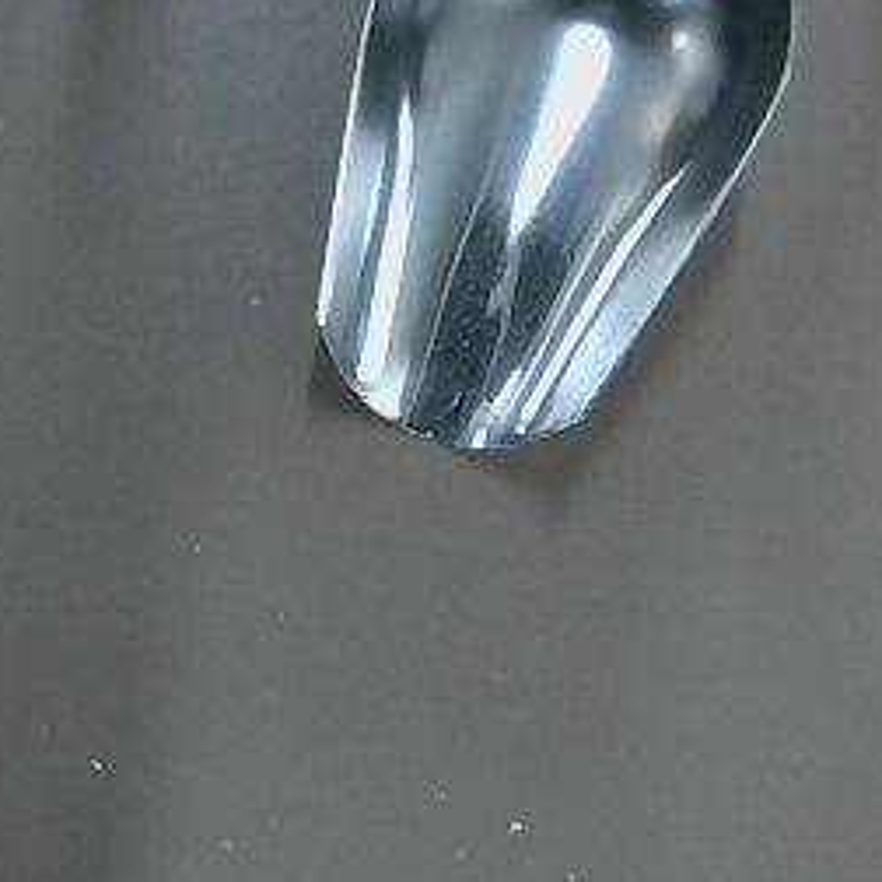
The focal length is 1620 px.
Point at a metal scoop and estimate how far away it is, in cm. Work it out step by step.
Pixel: (575, 40)
Opposite edges: (369, 24), (775, 101)
Apparent span = sqrt((775 - 369)^2 + (101 - 24)^2) = 413 px
Actual span: about 9.5 cm
Depth = focal length * actual span / apparent span = 1620 * 9.5 / 413 = 37.3 cm
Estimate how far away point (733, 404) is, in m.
0.401
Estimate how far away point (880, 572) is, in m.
0.396
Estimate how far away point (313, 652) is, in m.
0.395
